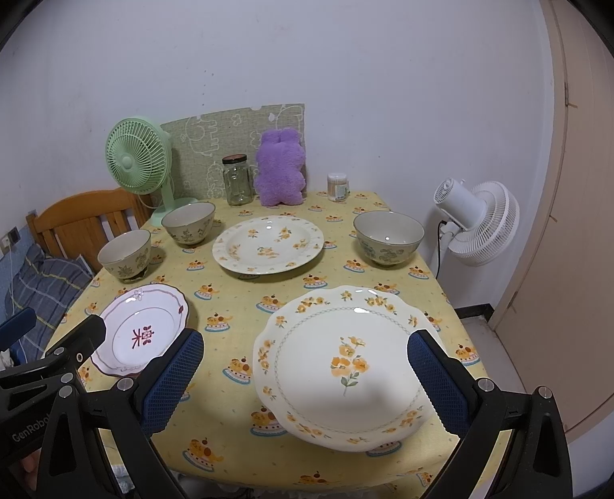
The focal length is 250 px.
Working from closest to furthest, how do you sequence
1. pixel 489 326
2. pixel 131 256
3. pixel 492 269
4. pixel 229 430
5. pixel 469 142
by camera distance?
pixel 229 430
pixel 131 256
pixel 469 142
pixel 492 269
pixel 489 326

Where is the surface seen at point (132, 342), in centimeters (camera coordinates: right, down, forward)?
(-25.6, 13.3, 27.6)

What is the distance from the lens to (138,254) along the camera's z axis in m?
0.375

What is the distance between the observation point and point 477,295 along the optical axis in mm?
1080

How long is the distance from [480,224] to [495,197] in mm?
100

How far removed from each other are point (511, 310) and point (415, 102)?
1098 millimetres

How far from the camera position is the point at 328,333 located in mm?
298

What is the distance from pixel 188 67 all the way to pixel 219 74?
0.362ft

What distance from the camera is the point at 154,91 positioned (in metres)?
0.555

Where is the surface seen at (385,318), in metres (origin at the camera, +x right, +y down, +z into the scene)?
(0.103, 0.089, 0.304)

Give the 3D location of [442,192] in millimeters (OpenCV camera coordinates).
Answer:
(399, -171, 640)

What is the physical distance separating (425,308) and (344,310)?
12.9 cm

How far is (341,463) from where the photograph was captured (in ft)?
0.539

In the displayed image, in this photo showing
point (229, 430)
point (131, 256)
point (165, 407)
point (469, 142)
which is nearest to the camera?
point (165, 407)

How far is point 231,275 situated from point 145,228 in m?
0.410

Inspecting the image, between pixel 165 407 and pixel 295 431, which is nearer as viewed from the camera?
pixel 165 407

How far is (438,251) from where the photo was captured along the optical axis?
717mm

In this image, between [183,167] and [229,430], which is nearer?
[229,430]

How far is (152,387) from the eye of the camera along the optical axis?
6.0 centimetres

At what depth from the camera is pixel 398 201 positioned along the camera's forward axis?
79.5 centimetres

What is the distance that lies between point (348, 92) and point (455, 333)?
666 millimetres

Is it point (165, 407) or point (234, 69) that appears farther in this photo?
point (234, 69)

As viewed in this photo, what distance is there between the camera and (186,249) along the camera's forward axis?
50.5 centimetres
